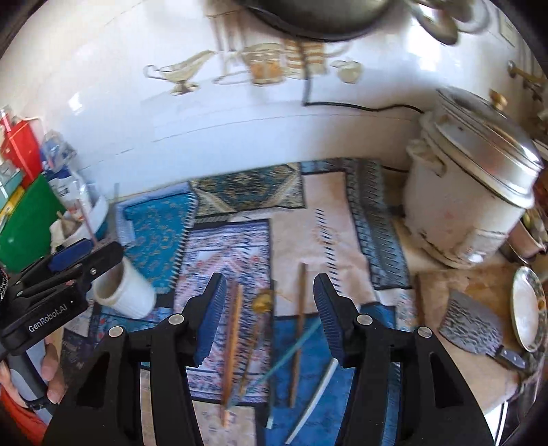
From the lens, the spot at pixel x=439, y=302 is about 24 cm away.
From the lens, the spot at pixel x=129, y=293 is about 27 cm away.
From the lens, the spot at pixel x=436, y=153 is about 22 cm away.
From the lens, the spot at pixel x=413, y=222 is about 32 cm away.
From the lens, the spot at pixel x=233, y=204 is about 46 cm away.
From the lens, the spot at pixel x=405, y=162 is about 39 cm away.
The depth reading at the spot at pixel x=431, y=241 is 28 cm.
